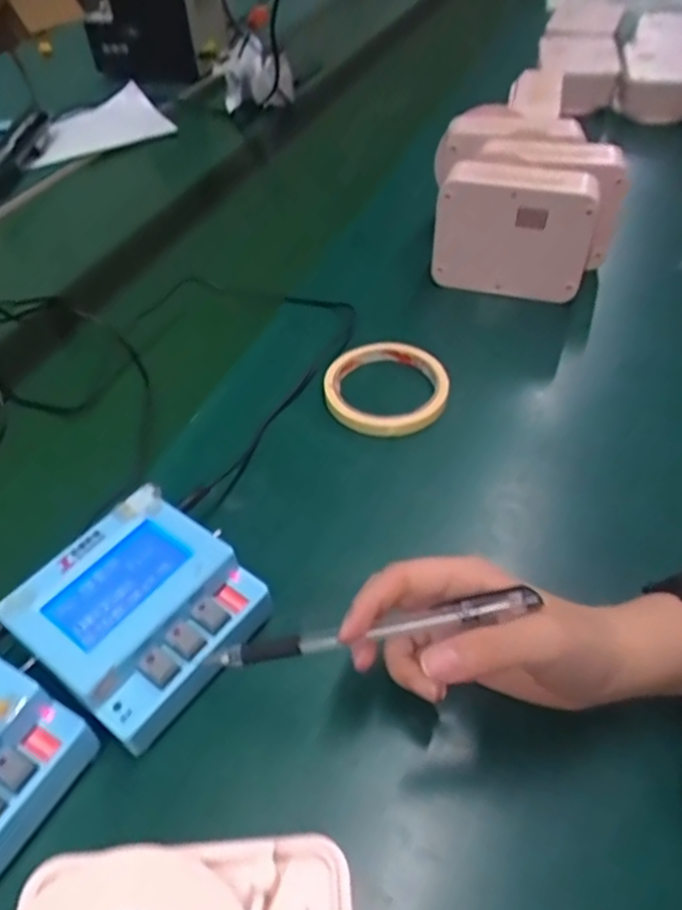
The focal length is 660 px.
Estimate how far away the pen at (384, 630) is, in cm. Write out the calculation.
Opposite edges: (219, 664), (541, 598)
Real size across the line of sight ~ 15.1 cm
Size in the image = sqrt((541 - 219)**2 + (664 - 598)**2) = 329 px
Depth = focal length * real size / size in the image = 660 * 15.1 / 329 = 30.3 cm
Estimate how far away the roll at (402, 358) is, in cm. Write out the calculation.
Opposite edges: (322, 389), (450, 389)
Real size across the line of sight ~ 9.6 cm
Size in the image = 450 - 322 = 128 px
Depth = focal length * real size / size in the image = 660 * 9.6 / 128 = 49.5 cm
